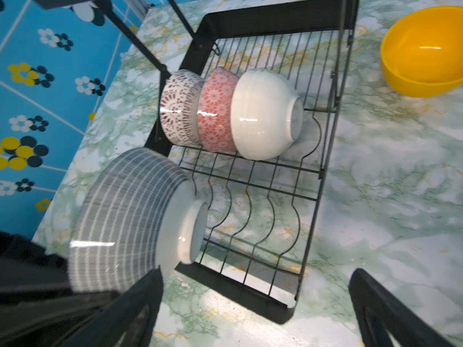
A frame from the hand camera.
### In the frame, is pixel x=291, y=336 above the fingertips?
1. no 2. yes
1. no

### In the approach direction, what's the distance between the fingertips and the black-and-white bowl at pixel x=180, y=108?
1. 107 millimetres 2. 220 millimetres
2. 220 millimetres

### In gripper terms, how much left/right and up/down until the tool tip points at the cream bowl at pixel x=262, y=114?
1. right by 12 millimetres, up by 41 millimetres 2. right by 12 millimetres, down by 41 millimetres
1. right by 12 millimetres, up by 41 millimetres

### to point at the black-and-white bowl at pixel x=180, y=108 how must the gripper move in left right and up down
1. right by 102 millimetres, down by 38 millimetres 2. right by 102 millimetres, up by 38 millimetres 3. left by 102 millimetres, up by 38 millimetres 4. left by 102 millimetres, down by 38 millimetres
3. left by 102 millimetres, up by 38 millimetres

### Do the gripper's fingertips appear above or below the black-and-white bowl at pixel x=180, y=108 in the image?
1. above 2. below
2. below

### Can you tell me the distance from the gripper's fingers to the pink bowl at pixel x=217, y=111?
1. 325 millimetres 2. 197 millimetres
2. 197 millimetres

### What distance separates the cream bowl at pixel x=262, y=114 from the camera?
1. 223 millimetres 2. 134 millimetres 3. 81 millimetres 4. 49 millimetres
1. 223 millimetres

